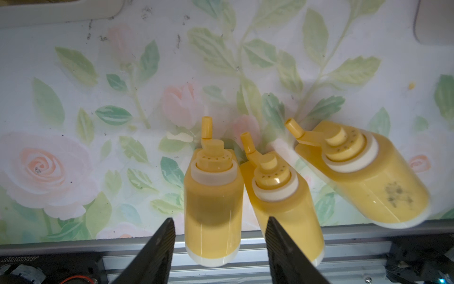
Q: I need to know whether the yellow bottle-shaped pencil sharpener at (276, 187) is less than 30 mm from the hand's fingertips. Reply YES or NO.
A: NO
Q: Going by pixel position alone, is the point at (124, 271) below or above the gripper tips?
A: below
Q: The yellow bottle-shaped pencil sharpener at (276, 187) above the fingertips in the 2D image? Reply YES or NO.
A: YES
